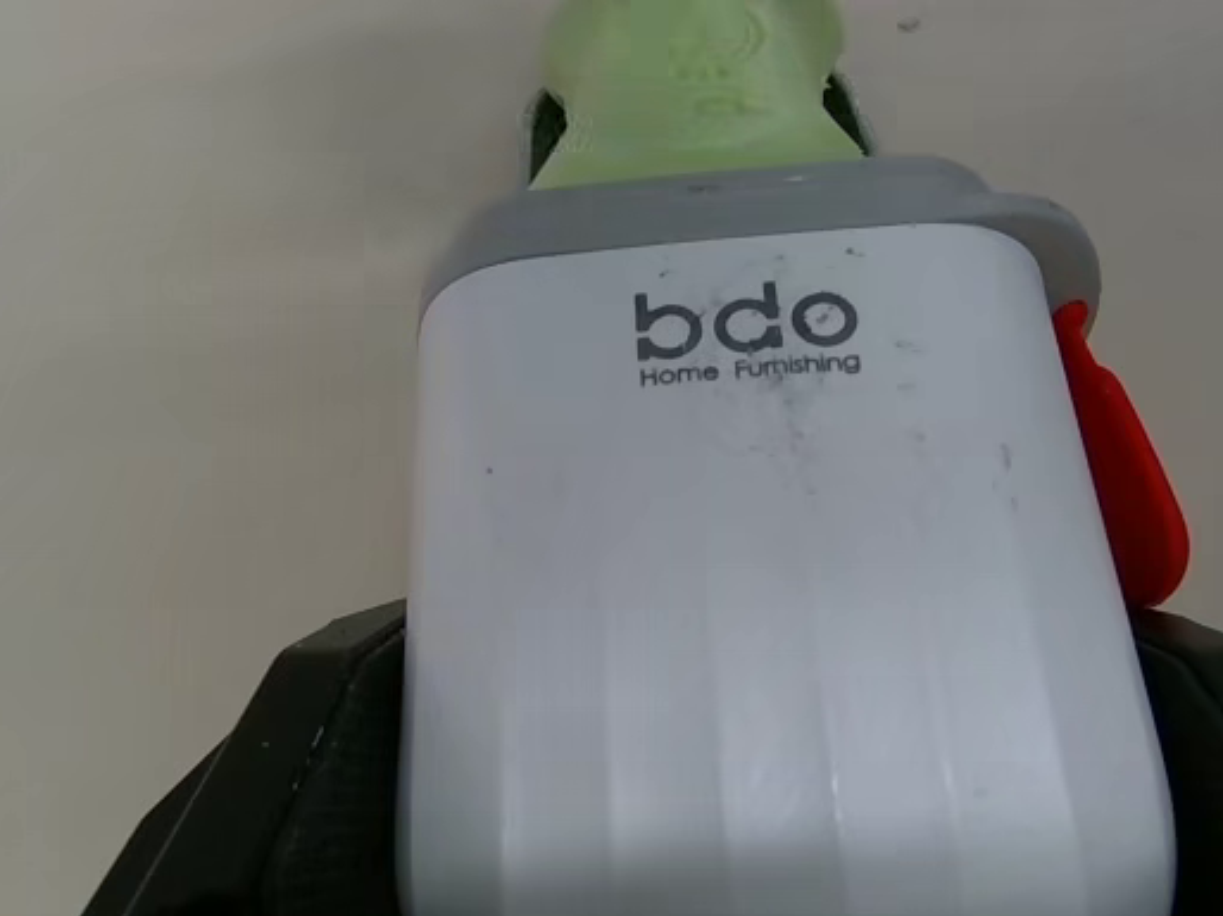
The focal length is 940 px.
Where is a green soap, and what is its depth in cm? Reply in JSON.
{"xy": [665, 84], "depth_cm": 11.4}
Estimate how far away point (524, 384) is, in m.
0.08
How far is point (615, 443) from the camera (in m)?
0.08
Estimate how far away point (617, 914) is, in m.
0.06
